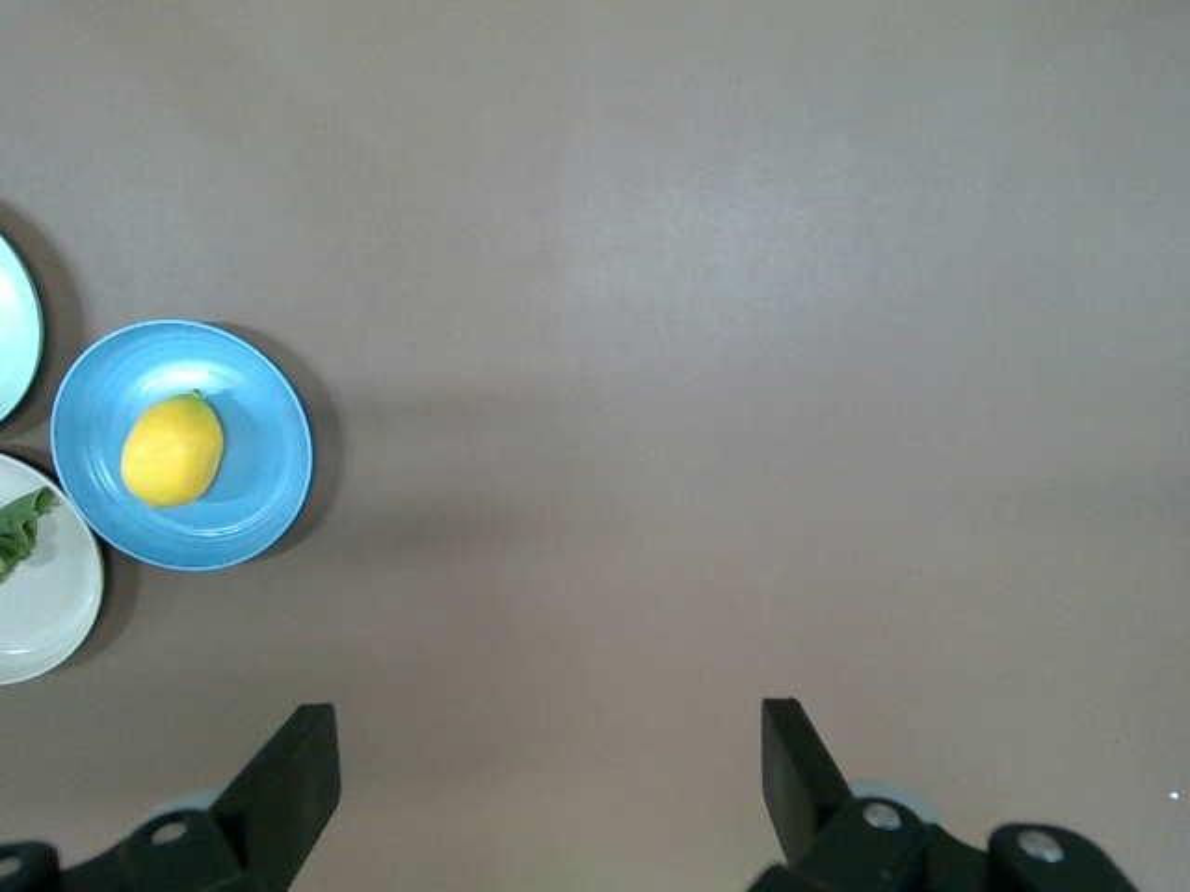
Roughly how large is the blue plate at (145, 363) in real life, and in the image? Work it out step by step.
True size ≈ 19.8 cm
Opposite edges: (52, 445), (311, 445)
Apparent size = 311 − 52 = 259 px
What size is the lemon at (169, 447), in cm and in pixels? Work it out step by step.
True size ≈ 7.5 cm
Opposite edges: (149, 407), (195, 498)
Apparent size = √((195 − 149)² + (498 − 407)²) = 102 px
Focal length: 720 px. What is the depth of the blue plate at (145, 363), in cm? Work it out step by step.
Depth = focal length × true size ÷ apparent size = 720 × 19.8 ÷ 259 = 55.0 cm
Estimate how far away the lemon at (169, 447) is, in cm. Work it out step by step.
Depth = focal length × true size ÷ apparent size = 720 × 7.5 ÷ 102 = 52.9 cm
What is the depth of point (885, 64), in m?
0.547
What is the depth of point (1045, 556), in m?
0.622
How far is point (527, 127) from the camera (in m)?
0.550
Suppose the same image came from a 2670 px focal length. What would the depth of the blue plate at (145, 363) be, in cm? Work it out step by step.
Depth = focal length × true size ÷ apparent size = 2670 × 19.8 ÷ 259 = 204.1 cm
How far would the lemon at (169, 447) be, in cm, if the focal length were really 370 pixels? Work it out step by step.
Depth = focal length × true size ÷ apparent size = 370 × 7.5 ÷ 102 = 27.2 cm
